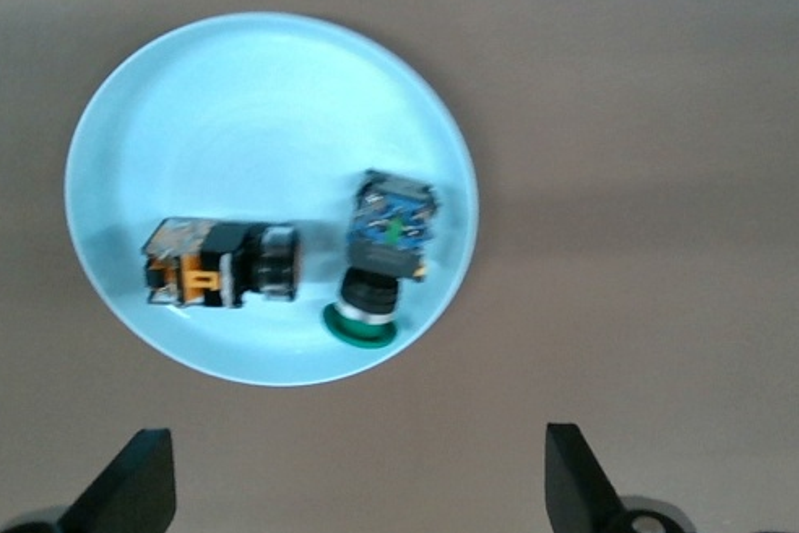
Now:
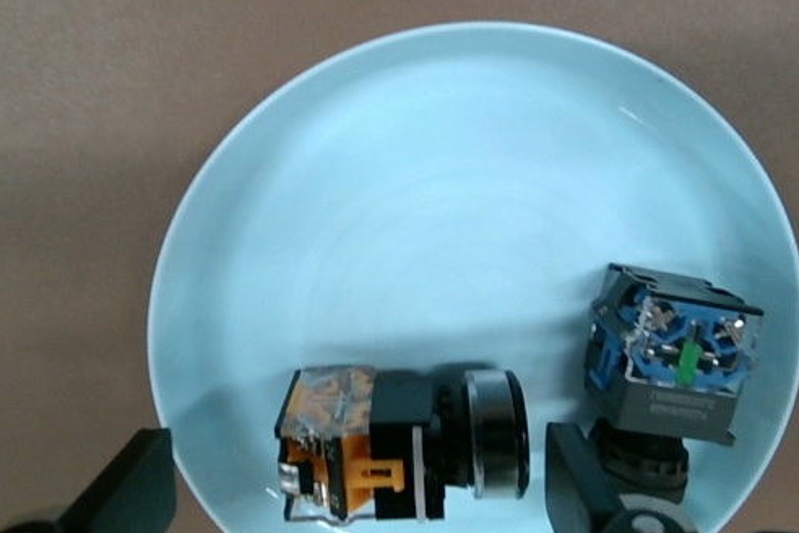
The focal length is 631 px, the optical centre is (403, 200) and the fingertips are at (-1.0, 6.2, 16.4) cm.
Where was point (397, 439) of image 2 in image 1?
[215, 260]
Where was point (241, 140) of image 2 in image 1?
[130, 67]
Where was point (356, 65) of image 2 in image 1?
[210, 29]
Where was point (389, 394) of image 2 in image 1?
[217, 235]
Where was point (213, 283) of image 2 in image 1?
[110, 159]
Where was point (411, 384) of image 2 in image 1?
[232, 231]
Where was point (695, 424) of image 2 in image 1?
[396, 268]
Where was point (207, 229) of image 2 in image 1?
[105, 124]
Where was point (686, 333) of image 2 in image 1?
[393, 214]
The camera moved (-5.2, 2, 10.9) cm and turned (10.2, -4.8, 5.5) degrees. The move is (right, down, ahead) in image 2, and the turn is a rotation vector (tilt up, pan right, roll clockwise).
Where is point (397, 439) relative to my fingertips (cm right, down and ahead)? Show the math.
In image 1: (215, 260)
Lens distortion: small
With the camera's turn undone = (215, 260) rotated by (-10.2, 4.8, -5.5) degrees = (278, 390)
Shift in x = 278 - 397 = -119 px
Pixels from centre = 278 - 403 = -125 px
Depth = (focal length * move right - pixels from centre * move ahead) / shift = (631 * (-5.2) - (-125) * 10.9) / (-119) = (-3281.2 - (-1362.5)) / (-119) = -1918.7 / (-119) = 16.1 cm
Right of the camera = (x - centre x) * depth / focal length = (397 - 403) * 16.1 / 631 = -0.2 cm
Down from the camera = (y - centre y) * depth / focal length = (439 - 200) * 16.1 / 631 = 6.1 cm
Offset = (right, down, depth) - fingertips = (-0.2, 6.1, 16.1) - (-1.0, 6.2, 16.4) = (0.8, -0.1, -0.3) cm
If I closed now, would that point be between the fingertips? yes
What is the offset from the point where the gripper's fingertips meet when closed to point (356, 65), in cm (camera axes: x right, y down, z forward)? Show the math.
In image 1: (210, 29)
Lens distortion: small
With the camera's turn undone = (210, 29) rotated by (-10.2, 4.8, -5.5) degrees = (262, 163)
Shift in y = 163 - 65 = 98 px
Pixels from centre = 163 - 200 = -37 px
Depth = (focal length * move down - pixels from centre * move ahead) / shift = (631 * 2 - (-37) * 10.9) / 98 = (1262 - (-403.3)) / 98 = 1665.3 / 98 = 17.0 cm
Right of the camera = (x - centre x) * depth / focal length = (356 - 403) * 17.0 / 631 = -1.3 cm
Down from the camera = (y - centre y) * depth / focal length = (65 - 200) * 17.0 / 631 = -3.6 cm
Offset = (right, down, depth) - fingertips = (-1.3, -3.6, 17.0) - (-1.0, 6.2, 16.4) = (-0.3, -9.8, 0.6) cm
If I closed now, would that point be between the fingertips? no
